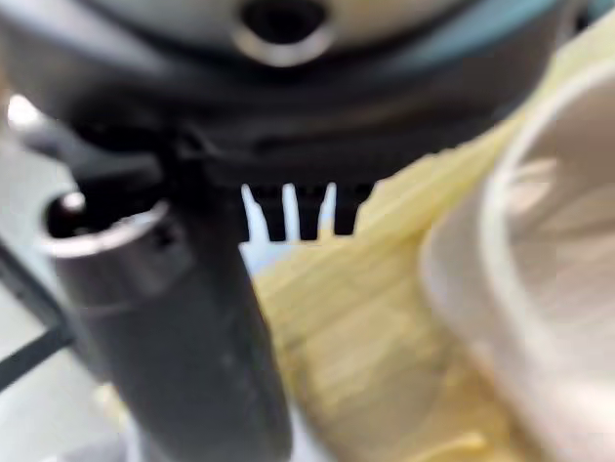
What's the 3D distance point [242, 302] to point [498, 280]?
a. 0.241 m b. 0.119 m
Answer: b
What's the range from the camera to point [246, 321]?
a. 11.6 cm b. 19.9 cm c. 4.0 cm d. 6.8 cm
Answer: d
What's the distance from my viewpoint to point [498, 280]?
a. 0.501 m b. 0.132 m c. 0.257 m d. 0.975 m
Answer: b
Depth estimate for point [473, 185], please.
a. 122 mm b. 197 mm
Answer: b
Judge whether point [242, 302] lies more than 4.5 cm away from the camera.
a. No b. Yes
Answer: b
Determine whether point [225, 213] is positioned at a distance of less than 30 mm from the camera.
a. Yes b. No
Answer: b
